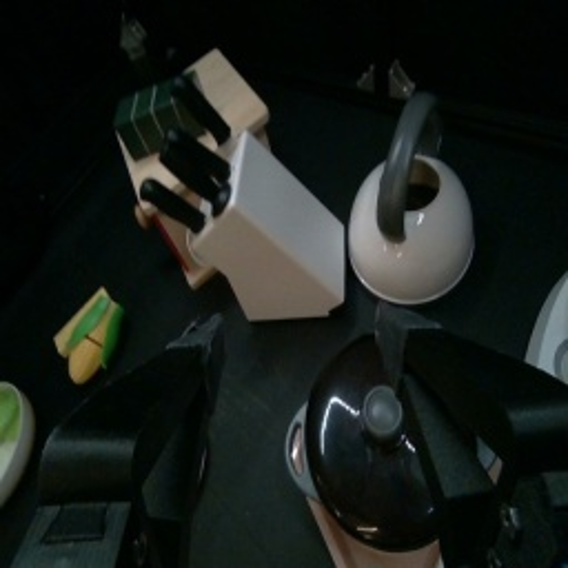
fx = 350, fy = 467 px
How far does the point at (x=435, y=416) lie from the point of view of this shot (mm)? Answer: 115 millimetres
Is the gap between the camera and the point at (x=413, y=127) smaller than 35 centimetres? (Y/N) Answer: Y
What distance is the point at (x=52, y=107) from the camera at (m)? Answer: 0.618 metres
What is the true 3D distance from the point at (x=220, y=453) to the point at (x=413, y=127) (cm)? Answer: 26.5 centimetres
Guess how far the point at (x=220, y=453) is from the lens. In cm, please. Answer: 31.9 centimetres
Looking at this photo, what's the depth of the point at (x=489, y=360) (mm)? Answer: 93 millimetres
